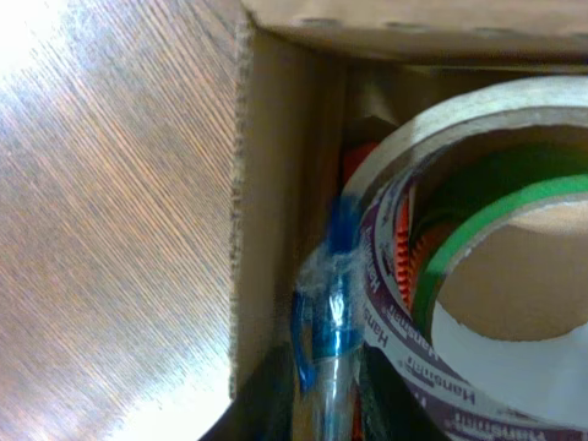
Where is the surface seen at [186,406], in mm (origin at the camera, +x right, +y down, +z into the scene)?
(-57, 99, 217)

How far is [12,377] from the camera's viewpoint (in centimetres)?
24.3

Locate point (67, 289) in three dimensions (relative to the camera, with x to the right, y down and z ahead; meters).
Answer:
(-0.113, 0.035, 0.209)

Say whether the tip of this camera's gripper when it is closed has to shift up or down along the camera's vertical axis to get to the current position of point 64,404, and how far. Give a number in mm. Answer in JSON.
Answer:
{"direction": "down", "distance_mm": 72}

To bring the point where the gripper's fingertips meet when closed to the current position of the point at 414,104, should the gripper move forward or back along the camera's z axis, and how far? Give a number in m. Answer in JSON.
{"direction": "forward", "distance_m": 0.040}

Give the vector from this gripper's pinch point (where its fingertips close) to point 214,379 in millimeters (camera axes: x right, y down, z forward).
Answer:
(-48, 46, 112)

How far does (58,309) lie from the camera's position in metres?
0.215

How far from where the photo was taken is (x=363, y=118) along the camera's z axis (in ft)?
0.453

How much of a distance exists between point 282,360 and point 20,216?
0.175 meters

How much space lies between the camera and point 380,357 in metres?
0.082

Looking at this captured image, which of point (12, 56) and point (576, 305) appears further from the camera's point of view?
point (12, 56)

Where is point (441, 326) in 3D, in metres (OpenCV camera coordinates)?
(0.060, 0.043, 0.156)

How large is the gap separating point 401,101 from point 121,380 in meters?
0.202

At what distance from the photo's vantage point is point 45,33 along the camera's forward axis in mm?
165

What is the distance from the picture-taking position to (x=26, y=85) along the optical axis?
0.575ft

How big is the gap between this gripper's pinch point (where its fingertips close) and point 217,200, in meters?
0.097

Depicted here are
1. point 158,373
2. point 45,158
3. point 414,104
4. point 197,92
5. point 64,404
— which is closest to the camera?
point 414,104

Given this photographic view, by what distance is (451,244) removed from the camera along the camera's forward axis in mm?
100

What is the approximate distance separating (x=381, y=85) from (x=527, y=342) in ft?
0.393

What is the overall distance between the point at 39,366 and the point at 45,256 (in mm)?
74

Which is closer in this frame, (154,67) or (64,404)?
(154,67)

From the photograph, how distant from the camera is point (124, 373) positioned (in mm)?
220

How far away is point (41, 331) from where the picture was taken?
0.224 meters

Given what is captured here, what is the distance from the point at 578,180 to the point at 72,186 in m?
0.194

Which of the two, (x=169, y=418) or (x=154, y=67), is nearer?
(x=154, y=67)

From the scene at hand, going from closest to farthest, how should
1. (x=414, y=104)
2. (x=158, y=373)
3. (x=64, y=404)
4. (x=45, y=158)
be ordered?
(x=414, y=104)
(x=45, y=158)
(x=158, y=373)
(x=64, y=404)

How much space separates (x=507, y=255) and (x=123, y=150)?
0.163m
